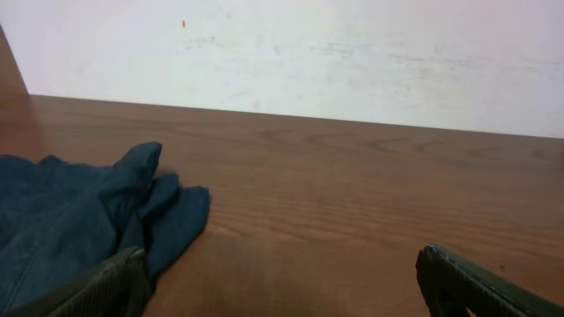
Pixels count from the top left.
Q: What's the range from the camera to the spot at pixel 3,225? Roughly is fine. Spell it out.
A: twenty-eight centimetres
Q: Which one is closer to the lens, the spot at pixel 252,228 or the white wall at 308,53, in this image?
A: the spot at pixel 252,228
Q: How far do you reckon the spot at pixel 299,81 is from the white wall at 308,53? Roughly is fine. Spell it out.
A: six centimetres
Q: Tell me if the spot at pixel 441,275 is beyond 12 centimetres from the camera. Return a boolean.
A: false
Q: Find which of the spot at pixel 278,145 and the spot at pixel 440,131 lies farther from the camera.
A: the spot at pixel 440,131
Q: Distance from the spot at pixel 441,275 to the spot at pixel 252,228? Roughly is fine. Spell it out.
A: twenty-seven centimetres
